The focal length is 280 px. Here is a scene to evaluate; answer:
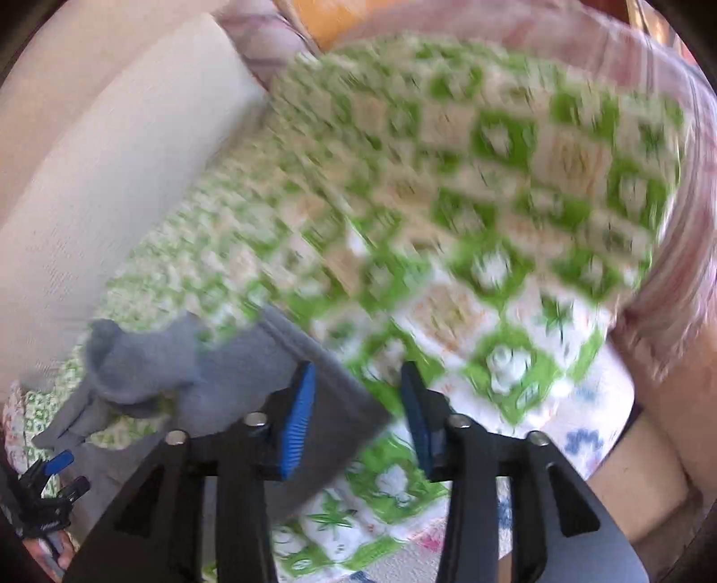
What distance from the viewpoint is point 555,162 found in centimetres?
12.0

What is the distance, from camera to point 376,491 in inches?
4.78

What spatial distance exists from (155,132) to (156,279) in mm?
315

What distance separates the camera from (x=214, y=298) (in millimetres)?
256

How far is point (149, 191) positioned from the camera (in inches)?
16.64

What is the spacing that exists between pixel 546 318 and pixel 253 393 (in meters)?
0.193

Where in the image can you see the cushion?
[112, 180]

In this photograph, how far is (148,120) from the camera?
1.124ft

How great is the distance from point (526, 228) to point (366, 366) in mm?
129

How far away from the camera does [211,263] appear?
0.940 feet

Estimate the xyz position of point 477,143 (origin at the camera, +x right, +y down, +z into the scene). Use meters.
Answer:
(0.085, -0.106, 0.157)

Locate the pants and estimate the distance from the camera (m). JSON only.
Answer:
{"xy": [224, 372], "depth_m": 0.194}

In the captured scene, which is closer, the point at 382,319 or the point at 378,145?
the point at 382,319

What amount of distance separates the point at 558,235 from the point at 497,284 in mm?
52

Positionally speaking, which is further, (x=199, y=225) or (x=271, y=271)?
(x=199, y=225)

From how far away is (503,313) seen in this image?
138 millimetres

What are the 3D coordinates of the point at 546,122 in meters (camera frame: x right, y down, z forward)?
(0.119, -0.108, 0.115)

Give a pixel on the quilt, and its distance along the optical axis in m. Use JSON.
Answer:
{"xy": [493, 202], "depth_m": 0.157}

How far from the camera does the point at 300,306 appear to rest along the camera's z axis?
0.201 m

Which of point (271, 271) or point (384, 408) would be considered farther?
point (271, 271)
